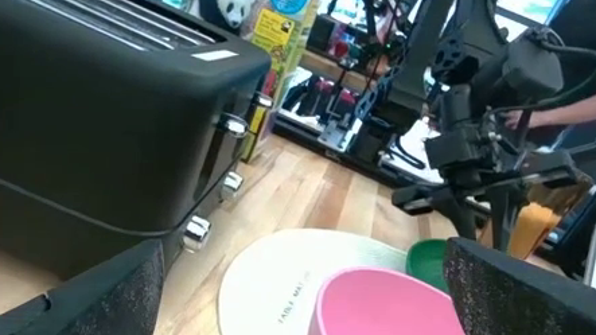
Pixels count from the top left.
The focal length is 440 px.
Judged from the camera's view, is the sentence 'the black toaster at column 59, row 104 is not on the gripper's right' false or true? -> true
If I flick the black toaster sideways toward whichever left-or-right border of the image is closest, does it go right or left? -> left
